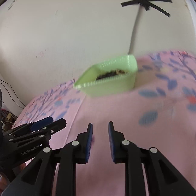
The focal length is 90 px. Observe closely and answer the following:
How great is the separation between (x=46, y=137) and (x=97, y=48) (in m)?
0.348

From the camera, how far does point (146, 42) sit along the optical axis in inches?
10.97

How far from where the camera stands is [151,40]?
10.48 inches

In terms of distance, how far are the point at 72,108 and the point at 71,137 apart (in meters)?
0.105

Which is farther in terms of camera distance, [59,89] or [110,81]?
[59,89]

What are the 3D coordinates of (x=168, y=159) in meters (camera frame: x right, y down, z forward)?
(0.095, 0.081, 0.076)

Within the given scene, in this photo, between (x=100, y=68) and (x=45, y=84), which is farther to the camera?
(x=45, y=84)

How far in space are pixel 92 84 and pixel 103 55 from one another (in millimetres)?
205

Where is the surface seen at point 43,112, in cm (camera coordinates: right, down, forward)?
(-23.4, 5.8, 34.3)

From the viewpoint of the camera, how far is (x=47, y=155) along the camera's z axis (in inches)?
2.20

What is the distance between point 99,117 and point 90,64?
0.274m

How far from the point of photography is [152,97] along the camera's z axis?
0.172 meters

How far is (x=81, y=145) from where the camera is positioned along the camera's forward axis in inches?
3.00

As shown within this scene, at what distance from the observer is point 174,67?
8.47 inches

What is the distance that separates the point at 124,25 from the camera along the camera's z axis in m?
0.253

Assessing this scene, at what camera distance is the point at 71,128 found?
0.664 ft

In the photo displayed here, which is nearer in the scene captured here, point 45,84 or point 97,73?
point 97,73

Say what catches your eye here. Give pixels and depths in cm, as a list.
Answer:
- box [108, 81]: 19.6 cm
